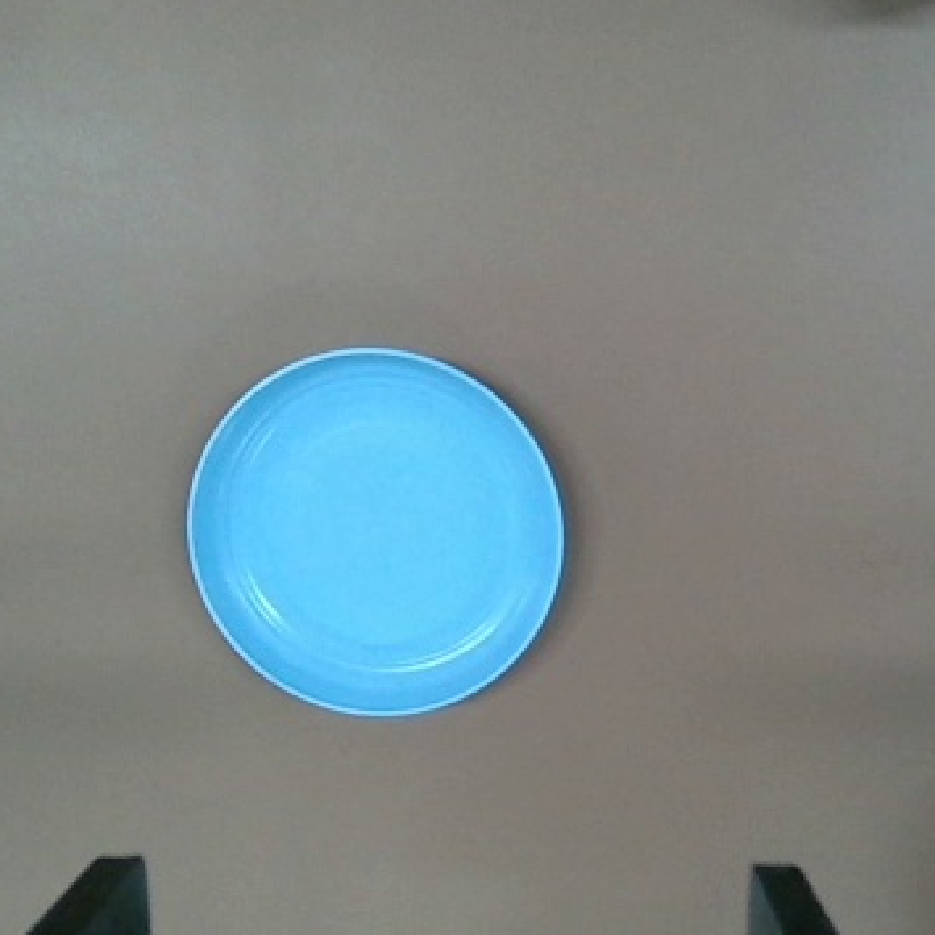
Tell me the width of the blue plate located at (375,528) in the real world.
Close to 0.201m.
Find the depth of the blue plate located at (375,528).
Roughly 0.555m from the viewpoint.
